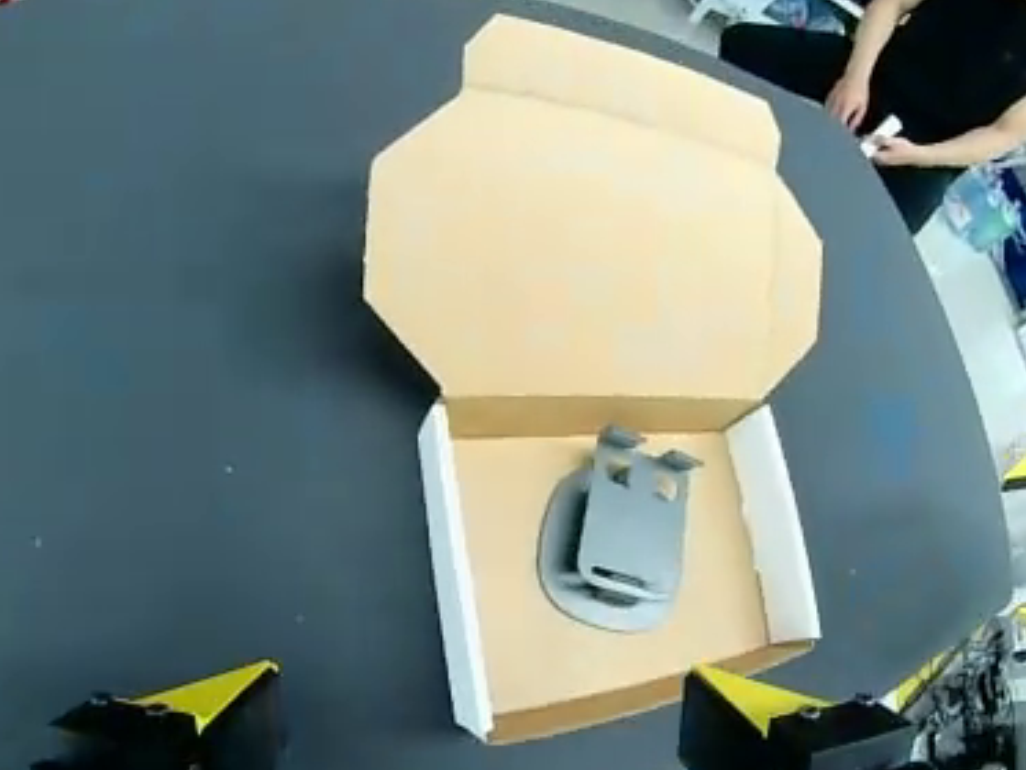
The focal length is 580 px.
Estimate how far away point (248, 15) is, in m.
0.348
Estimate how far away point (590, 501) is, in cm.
27.3
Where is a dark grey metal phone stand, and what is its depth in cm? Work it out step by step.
Pixel: (612, 523)
Endpoints: (546, 512), (679, 545)
Size in the image = sqrt((679 - 546)^2 + (545 - 512)^2) = 137 px
Physical size: about 7.0 cm
Distance from the camera = focal length * physical size / size in the image = 580 * 7.0 / 137 = 29.6 cm
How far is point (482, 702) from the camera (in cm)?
21.3
